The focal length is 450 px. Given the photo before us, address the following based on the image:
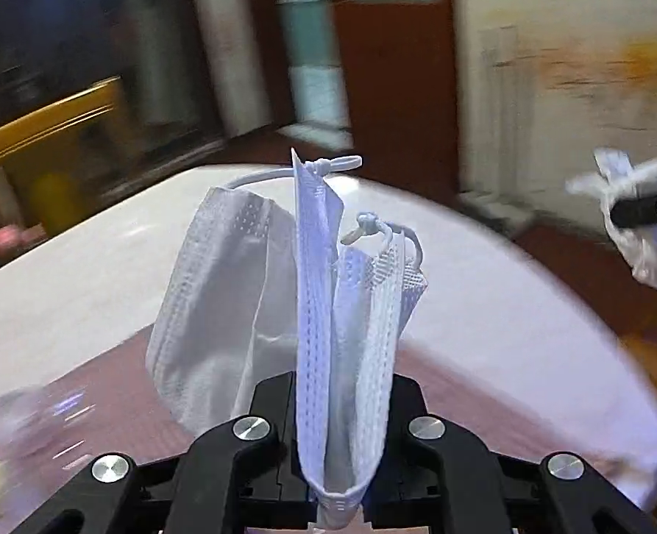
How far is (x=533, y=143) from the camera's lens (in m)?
1.653

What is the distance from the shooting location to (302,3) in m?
2.663

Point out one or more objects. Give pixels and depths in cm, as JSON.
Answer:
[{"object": "white table", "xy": [56, 308], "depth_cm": 53.6}, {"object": "wooden chair", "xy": [56, 137], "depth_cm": 80.0}]

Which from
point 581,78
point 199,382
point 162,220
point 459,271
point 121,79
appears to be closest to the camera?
point 199,382

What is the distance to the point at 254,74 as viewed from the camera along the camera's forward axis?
2.851m

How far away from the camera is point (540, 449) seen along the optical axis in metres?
0.307

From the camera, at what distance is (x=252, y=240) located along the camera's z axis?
0.129 meters

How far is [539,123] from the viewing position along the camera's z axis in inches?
62.18

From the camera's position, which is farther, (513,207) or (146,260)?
(513,207)

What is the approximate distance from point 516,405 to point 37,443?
17.64 inches

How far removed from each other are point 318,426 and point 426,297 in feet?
1.302

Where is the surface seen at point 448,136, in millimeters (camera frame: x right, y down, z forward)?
(550, -591, 1964)

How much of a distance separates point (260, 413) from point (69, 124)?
0.947 m

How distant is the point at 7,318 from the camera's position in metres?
0.530

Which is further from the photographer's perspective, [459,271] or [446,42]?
[446,42]

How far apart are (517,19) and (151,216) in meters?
1.463

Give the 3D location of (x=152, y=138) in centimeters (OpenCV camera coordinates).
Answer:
(-121.1, -85.9, 285.5)

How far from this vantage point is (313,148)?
8.960 feet
